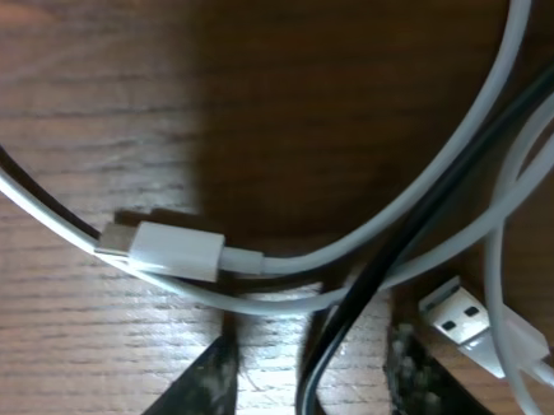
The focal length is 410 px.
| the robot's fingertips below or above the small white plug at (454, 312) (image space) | below |
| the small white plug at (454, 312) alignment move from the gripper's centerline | 0.033 m to the right, 0.018 m up |
